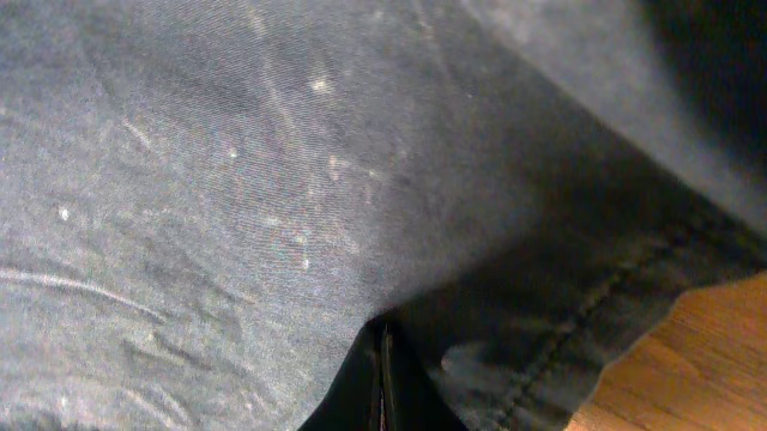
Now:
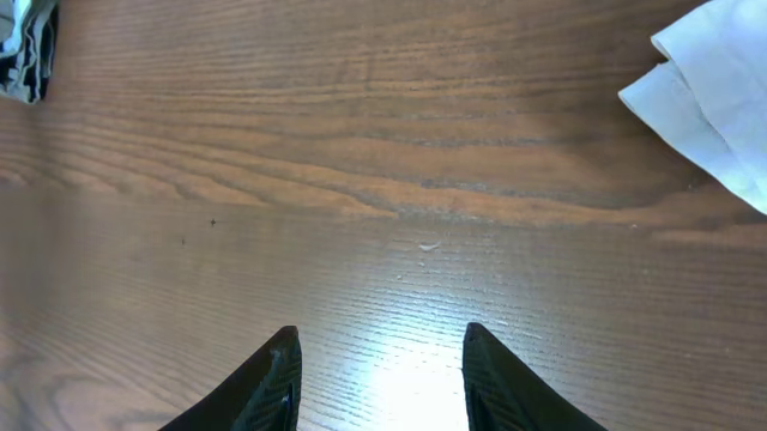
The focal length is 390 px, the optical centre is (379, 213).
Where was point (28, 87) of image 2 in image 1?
out of view
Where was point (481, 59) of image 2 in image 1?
out of view
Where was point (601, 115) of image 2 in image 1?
out of view
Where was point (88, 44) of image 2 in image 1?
out of view
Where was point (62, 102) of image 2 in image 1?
out of view
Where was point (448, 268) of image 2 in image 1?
out of view
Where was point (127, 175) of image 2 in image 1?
out of view
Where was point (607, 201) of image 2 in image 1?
out of view
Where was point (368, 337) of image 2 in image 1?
out of view
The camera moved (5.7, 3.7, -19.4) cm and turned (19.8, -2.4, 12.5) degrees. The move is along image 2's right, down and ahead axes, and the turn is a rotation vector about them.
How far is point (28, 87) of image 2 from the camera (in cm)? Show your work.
In image 1: out of view, so can't triangulate
Depth ~ 41.5 cm
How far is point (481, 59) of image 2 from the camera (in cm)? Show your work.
In image 1: out of view, so can't triangulate
Depth ~ 23.4 cm
